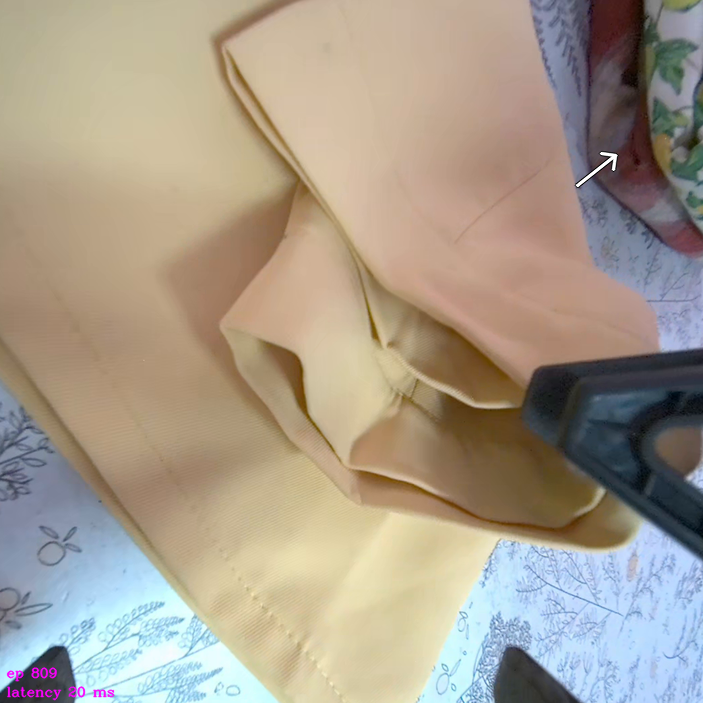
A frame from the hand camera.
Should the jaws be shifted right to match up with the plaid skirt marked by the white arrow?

Yes.

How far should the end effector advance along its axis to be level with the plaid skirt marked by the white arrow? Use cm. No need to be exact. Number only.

22

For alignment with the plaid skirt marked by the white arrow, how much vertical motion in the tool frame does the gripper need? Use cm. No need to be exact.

10 up

